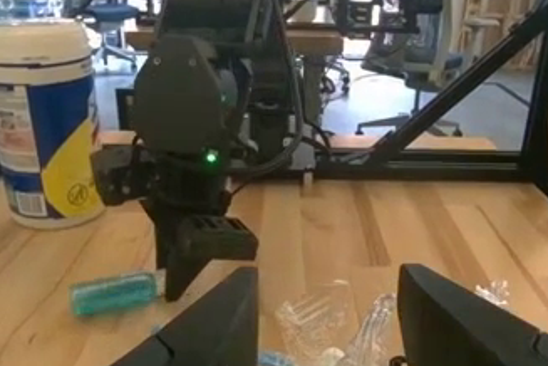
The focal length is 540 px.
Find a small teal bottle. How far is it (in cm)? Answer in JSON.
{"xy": [119, 294], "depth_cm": 46.7}
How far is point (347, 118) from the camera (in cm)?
356.3
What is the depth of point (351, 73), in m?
3.955
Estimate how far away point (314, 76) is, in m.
2.068
